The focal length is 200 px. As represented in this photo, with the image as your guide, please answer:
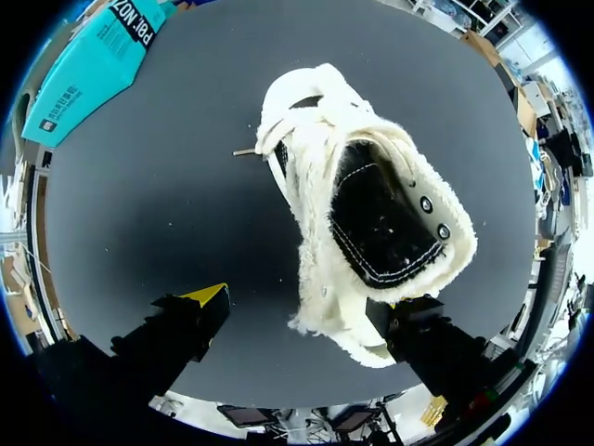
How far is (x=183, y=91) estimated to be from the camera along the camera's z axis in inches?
6.54

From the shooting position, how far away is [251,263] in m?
0.167

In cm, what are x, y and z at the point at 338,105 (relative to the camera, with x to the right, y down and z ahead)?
(2.1, -5.9, 9.0)

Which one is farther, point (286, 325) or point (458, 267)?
point (286, 325)

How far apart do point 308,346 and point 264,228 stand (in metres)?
0.127

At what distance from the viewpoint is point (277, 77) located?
171mm

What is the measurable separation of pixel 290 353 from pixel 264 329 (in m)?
0.040

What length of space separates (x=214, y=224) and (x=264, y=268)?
0.060 metres

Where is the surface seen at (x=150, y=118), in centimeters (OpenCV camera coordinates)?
(-17.9, -12.0, 16.4)

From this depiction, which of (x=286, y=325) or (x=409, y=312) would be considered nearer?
(x=409, y=312)

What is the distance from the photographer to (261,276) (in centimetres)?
16.7

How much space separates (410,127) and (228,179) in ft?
0.651

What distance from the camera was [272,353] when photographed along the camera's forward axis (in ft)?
0.546

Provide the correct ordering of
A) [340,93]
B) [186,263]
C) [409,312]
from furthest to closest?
1. [186,263]
2. [340,93]
3. [409,312]

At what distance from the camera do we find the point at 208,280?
165 mm

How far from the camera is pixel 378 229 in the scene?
3.23 inches

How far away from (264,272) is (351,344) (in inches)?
3.72

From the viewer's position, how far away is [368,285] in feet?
0.248

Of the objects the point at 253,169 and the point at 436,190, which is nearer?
the point at 436,190

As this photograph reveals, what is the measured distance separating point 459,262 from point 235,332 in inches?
7.72

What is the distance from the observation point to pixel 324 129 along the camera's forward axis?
0.092m

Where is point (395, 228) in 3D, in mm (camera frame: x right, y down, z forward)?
(42, 4, 78)

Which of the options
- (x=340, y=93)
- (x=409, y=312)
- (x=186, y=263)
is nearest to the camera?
(x=409, y=312)
